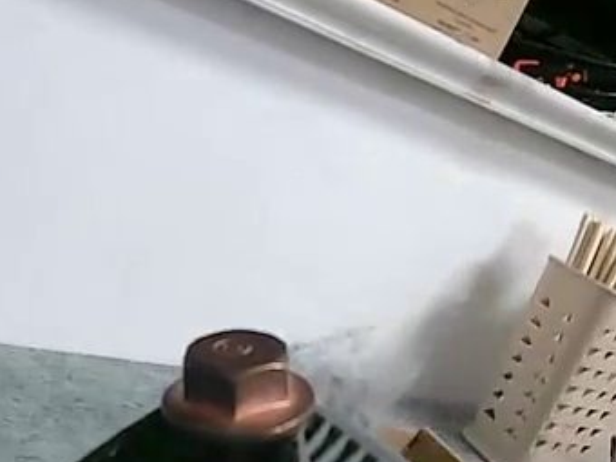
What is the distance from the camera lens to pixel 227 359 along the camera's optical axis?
11.1 centimetres

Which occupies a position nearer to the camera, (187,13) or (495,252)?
(187,13)

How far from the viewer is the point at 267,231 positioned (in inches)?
21.15

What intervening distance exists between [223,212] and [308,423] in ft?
1.349

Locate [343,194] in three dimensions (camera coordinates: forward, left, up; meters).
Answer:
(0.556, -0.024, 0.024)

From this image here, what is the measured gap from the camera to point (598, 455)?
23.15 inches

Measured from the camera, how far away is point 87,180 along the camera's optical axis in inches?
18.27

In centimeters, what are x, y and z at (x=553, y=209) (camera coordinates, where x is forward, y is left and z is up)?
(65.9, -19.2, 1.6)

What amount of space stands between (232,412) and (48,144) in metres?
0.370

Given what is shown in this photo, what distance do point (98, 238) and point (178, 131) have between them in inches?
3.10

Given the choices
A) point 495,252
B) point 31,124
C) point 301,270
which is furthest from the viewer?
point 495,252

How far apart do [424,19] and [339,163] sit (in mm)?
116

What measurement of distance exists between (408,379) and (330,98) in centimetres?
24.7

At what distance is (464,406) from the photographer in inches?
27.10

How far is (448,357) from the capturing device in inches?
26.06

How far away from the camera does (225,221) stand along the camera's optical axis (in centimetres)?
51.8

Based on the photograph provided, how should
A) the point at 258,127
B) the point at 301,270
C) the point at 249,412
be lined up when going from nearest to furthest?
the point at 249,412 < the point at 258,127 < the point at 301,270

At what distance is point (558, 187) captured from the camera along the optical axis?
0.653 metres

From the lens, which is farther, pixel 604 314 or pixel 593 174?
pixel 593 174

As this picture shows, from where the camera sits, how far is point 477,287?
0.650 m

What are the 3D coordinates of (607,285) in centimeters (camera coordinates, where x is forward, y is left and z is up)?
(58.4, -20.9, -3.8)

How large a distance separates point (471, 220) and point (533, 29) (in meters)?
0.236

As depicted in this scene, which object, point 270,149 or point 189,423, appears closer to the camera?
point 189,423
